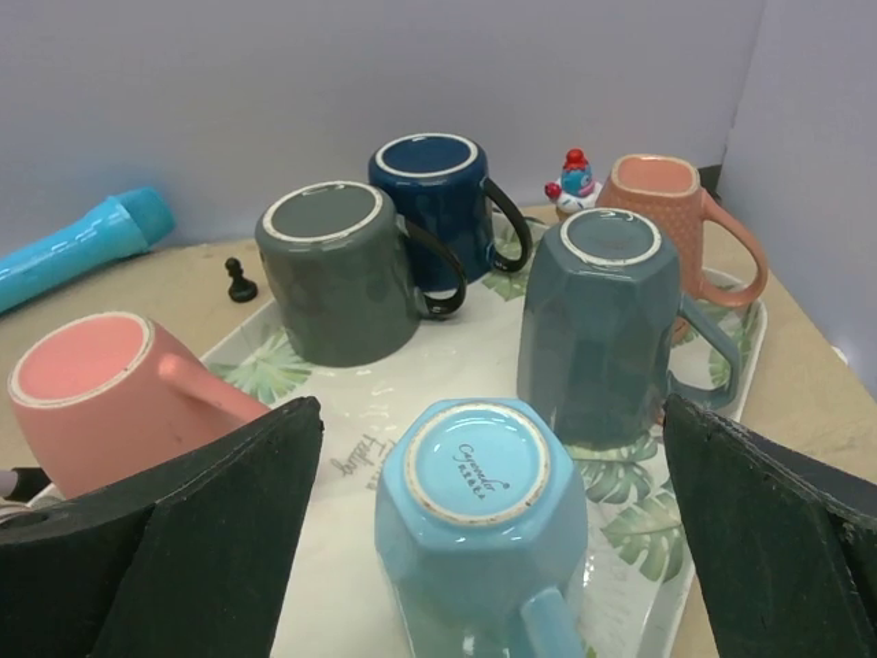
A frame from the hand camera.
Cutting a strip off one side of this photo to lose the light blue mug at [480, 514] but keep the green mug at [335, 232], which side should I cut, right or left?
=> Right
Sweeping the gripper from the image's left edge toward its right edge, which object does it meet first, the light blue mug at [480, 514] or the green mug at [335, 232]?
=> The green mug
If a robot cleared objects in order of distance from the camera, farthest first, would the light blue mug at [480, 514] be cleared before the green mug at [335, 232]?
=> No
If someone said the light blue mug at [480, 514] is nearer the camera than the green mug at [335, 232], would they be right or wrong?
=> Right
